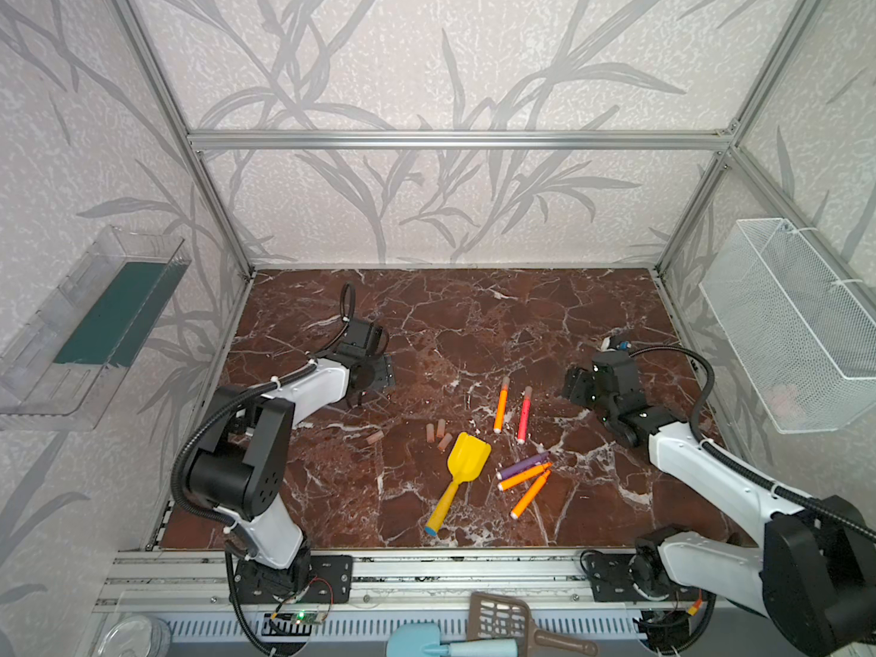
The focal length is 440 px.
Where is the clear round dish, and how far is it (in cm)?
(131, 631), 66.1 cm
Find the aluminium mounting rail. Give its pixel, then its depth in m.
(379, 577), 0.768 m
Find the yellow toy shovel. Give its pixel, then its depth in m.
(468, 458), 0.882 m
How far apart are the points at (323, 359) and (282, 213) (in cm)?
59.9
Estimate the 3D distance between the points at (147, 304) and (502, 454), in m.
0.691
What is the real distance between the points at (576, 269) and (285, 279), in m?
0.820
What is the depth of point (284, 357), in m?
1.049
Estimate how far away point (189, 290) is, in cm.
102.0
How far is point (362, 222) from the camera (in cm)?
116.9
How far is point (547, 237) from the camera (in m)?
1.216
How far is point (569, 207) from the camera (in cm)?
114.3
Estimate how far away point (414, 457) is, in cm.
89.4
